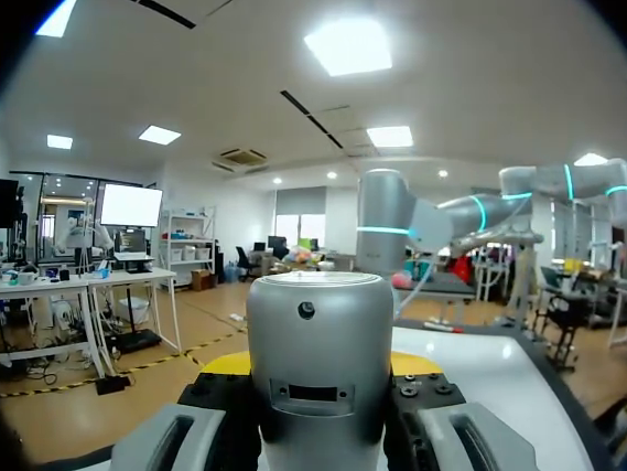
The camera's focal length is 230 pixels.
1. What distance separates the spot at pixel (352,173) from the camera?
I'd say 4.733 m.
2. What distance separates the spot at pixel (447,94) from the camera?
I'd say 1.832 m.
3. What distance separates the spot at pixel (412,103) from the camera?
I'd say 2.168 m.
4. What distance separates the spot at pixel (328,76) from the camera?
I'd say 1.910 m.
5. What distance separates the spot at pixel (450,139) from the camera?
I'd say 2.817 m.
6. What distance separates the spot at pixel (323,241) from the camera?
I'd say 5.747 m.
